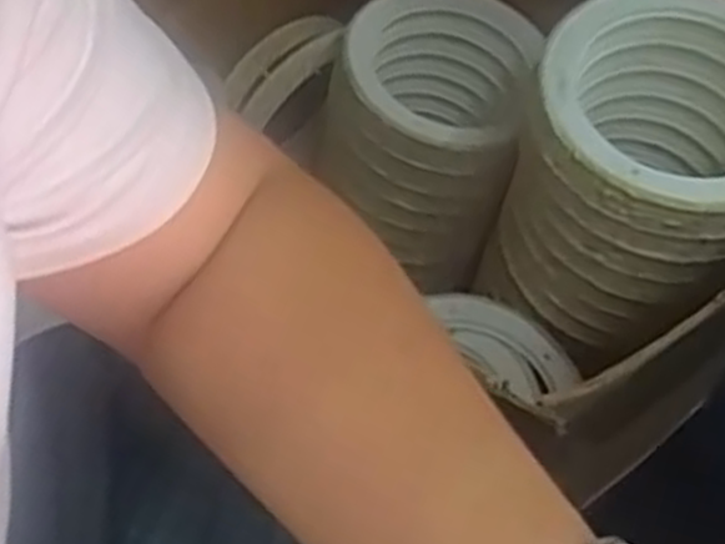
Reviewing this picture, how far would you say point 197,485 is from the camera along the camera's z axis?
42.3cm

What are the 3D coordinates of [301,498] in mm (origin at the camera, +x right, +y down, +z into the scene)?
(-17, 64, 283)

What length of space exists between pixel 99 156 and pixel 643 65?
621 mm

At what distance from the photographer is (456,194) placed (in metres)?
0.885

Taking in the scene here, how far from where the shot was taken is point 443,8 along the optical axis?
930mm

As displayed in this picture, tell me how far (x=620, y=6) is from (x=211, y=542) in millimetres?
491

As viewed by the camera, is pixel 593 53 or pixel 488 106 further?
pixel 488 106

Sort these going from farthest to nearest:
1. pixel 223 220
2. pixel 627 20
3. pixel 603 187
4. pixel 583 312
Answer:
pixel 583 312 → pixel 627 20 → pixel 603 187 → pixel 223 220

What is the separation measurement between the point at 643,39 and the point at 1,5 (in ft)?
2.033

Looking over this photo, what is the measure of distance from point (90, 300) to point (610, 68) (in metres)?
0.547

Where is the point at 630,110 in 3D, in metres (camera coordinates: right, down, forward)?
(0.228, -0.137, 0.811)

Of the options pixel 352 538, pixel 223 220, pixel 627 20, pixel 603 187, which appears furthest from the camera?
pixel 627 20

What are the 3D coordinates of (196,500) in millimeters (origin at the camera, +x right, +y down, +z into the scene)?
(-69, 95, 418)

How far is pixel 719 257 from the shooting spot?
67.5 cm

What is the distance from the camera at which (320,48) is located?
95.7cm

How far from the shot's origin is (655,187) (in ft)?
2.103

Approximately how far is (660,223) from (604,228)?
0.050 m

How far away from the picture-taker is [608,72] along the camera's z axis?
767 mm

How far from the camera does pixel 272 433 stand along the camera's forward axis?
28.3 cm

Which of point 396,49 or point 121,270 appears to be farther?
point 396,49

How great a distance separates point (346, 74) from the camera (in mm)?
864

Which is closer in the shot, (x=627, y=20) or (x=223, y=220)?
(x=223, y=220)

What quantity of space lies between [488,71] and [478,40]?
1.57 inches
